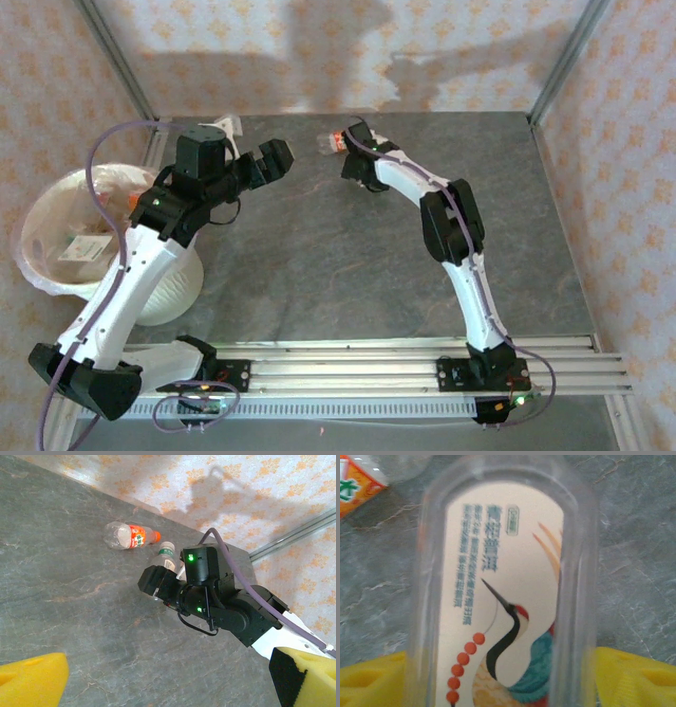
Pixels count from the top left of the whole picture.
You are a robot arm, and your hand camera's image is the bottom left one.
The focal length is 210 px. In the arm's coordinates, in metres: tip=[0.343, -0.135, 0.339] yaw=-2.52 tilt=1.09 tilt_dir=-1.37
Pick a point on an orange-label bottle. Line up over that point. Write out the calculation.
Orange-label bottle: at (130, 537)
Going straight down, the gripper lands at: (44, 682)
Offset right in the picture ≈ 0.096 m
Offset up in the picture ≈ 0.299 m
Picture right, in the arm's axes = (cos(yaw), sin(yaw)) = (cos(-2.52), sin(-2.52)) = (-0.813, -0.582)
Picture up, in the arm's axes = (-sin(yaw), cos(yaw)) = (0.582, -0.813)
Move = offset right × picture right + offset up × picture up = 0.096 × (-0.813, -0.582) + 0.299 × (0.582, -0.813) = (0.096, -0.299) m
New position = tip + move = (0.343, -0.135) + (0.096, -0.299) = (0.439, -0.434) m
Length of the move = √(0.096² + (-0.299)²) = 0.314 m
Lined up before moving (within 0.02 m)? 0.314 ≥ 0.02, so no
